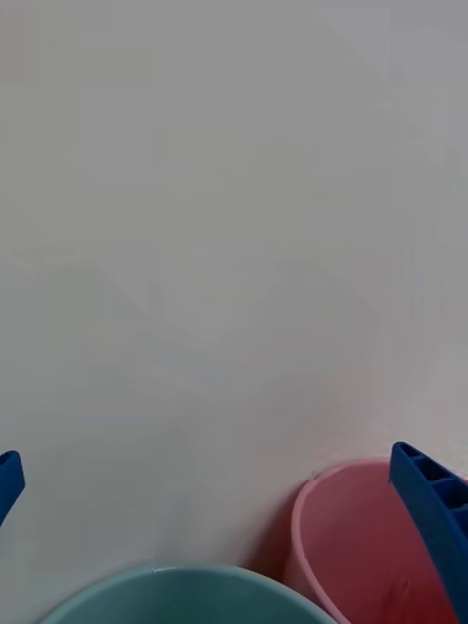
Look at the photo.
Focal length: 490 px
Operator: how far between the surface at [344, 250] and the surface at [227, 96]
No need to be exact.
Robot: 110mm
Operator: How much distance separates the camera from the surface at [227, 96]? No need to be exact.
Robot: 186mm
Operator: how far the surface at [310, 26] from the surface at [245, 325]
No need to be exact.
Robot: 130mm
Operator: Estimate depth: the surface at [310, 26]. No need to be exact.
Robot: 201mm
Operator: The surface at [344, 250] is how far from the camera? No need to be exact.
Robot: 263mm
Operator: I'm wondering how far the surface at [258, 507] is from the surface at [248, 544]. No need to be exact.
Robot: 24mm
